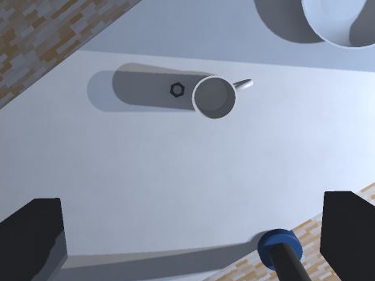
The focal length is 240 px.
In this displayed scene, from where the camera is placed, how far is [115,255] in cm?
55.8

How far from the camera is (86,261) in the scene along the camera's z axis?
56.3cm

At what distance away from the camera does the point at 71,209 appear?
1.740 feet

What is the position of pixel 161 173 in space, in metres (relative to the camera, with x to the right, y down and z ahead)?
(-0.053, 0.066, 0.504)

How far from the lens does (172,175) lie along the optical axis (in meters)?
0.505

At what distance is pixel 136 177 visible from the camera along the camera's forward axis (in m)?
0.508

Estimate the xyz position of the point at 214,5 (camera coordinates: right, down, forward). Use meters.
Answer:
(0.048, -0.243, 0.418)

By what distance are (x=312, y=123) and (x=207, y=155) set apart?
21.4 cm

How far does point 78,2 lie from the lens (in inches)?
41.27

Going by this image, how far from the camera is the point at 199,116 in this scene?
0.472m

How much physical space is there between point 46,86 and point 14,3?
934mm

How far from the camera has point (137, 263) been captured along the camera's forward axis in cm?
56.1

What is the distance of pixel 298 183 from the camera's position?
50.3 cm

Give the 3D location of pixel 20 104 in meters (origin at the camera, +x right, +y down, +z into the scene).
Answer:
(-0.329, -0.072, 0.474)
